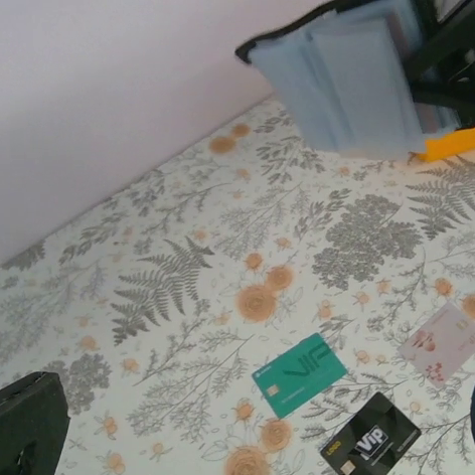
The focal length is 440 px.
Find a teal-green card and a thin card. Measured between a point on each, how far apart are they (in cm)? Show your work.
Teal-green card: at (305, 370), depth ~ 45.1 cm
Thin card: at (450, 336), depth ~ 46.1 cm
Difference in the image plane ~ 15.9 cm
Depth difference = 46.1 - 45.1 = 1.0 cm
Total distance = sqrt(difference in the image plane**2 + depth difference**2) = sqrt(15.9**2 + 1.0**2) = 15.9 cm
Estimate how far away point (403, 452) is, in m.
0.402
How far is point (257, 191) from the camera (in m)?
0.593
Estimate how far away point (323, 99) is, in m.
0.294
